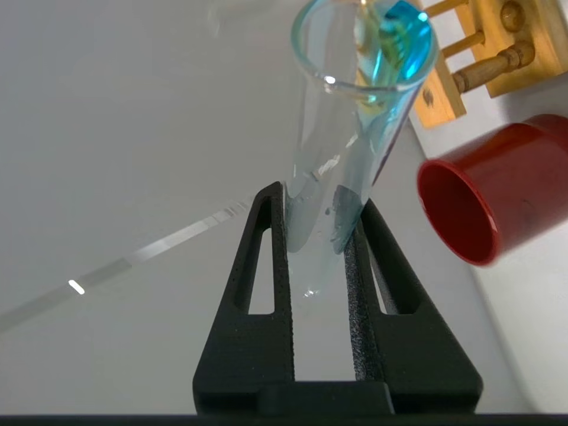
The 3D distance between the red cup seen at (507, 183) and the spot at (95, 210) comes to 39.4 cm.
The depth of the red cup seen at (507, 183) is 23.0 cm.
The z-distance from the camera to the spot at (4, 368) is 42.7 cm.
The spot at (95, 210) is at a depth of 42.1 cm.
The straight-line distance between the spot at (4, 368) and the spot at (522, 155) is 54.6 cm.
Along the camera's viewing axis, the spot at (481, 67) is 23.2 cm out.
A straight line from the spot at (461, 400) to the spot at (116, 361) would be 45.7 cm long.
